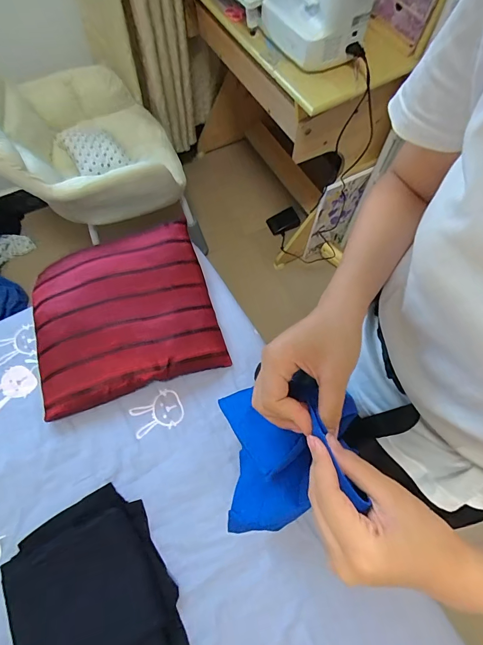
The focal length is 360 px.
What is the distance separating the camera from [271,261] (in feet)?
5.02

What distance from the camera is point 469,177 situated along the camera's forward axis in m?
0.21

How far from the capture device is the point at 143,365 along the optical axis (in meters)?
0.82

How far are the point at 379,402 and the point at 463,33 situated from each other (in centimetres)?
31.2

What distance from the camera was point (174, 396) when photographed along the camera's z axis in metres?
0.85

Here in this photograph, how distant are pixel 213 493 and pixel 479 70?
781mm

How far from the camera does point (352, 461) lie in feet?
0.82

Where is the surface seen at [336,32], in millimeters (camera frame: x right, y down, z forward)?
(219, -665, 828)

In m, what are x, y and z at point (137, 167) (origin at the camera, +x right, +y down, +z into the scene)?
(-0.297, -0.442, 1.030)

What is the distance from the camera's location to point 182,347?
0.85m

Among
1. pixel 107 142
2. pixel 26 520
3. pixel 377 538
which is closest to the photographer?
pixel 377 538

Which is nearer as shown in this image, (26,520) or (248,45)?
(26,520)

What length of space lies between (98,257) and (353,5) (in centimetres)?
81.7

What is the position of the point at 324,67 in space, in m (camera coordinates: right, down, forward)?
(0.205, -0.634, 0.896)

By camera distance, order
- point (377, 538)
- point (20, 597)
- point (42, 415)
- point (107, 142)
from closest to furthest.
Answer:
point (377, 538), point (20, 597), point (42, 415), point (107, 142)

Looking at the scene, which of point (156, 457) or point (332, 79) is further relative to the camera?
point (332, 79)

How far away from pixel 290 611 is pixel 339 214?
119.6cm

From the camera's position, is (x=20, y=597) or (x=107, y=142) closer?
(x=20, y=597)

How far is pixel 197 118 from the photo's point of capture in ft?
5.65

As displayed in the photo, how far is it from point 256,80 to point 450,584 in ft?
4.29

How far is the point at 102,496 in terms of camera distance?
76.6cm

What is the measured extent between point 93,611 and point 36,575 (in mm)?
118

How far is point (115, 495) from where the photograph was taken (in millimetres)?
768
